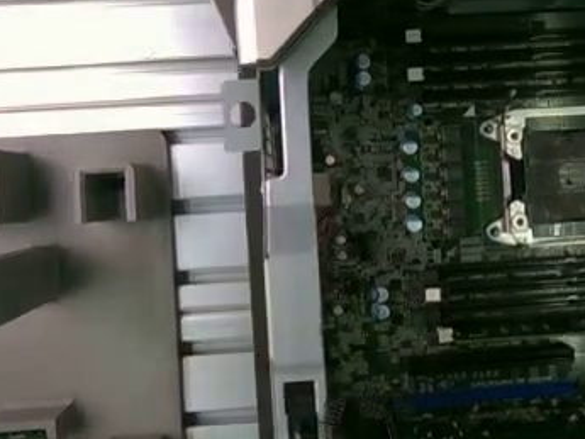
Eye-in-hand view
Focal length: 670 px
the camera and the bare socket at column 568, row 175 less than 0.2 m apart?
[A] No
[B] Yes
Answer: A
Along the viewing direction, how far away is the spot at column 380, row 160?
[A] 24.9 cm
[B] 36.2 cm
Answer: B
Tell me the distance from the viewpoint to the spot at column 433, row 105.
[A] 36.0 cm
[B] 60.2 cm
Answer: A
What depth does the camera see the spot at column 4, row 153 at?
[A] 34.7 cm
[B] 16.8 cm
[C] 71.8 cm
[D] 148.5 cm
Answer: A
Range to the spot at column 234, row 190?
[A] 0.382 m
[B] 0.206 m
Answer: A
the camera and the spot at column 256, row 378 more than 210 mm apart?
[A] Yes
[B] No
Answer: A
